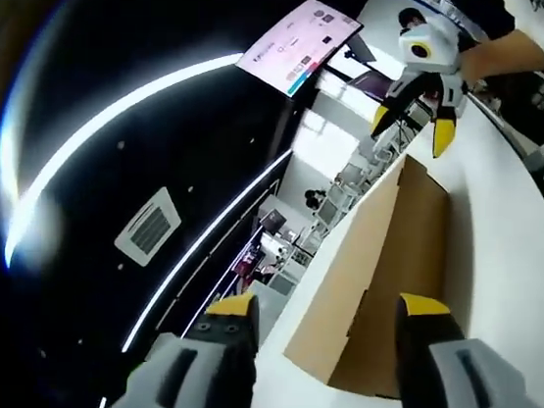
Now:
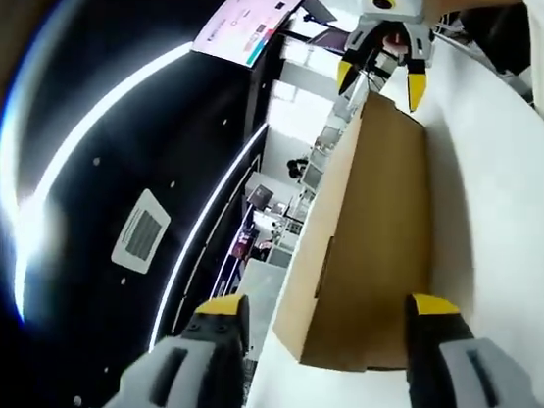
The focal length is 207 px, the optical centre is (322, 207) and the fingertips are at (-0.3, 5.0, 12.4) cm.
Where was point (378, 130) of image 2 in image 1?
[411, 196]
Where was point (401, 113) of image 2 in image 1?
[431, 180]
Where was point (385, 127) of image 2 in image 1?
[417, 194]
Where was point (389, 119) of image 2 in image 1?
[421, 186]
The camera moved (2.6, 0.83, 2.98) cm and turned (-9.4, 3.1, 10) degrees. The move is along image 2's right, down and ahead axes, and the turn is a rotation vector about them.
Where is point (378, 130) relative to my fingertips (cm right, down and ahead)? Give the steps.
Same point in image 1: (411, 196)
Lens distortion: too large to triangulate
Depth by eye ≈ 19.9 cm
Right of the camera ≈ 5.8 cm
Down from the camera ≈ -7.9 cm
From the fingertips = (right, down, depth) − fingertips = (5.8, -7.9, 19.9) − (-0.3, 5.0, 12.4) = (6.1, -12.9, 7.5) cm
Between the fingers? no
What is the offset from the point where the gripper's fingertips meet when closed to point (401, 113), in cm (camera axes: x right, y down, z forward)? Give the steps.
Same point in image 1: (431, 180)
Lens distortion: too large to triangulate
Depth by eye ≈ 24.4 cm
Right of the camera ≈ 10.5 cm
Down from the camera ≈ -12.6 cm
From the fingertips = (right, down, depth) − fingertips = (10.5, -12.6, 24.4) − (-0.3, 5.0, 12.4) = (10.8, -17.6, 12.0) cm
Between the fingers? no
